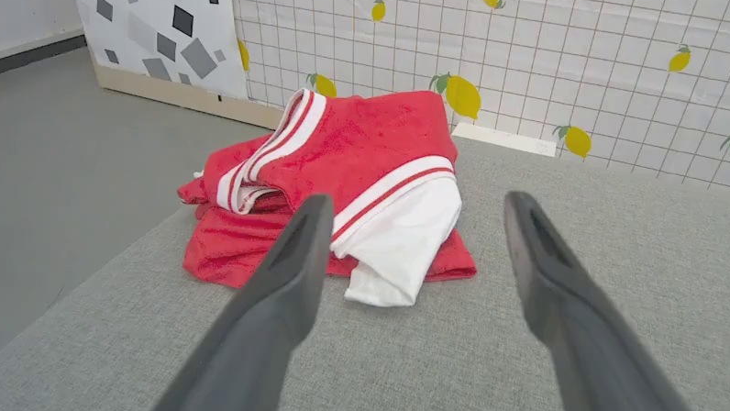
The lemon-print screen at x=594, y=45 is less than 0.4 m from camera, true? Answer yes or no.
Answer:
no
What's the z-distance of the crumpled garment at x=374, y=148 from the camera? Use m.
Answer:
0.325
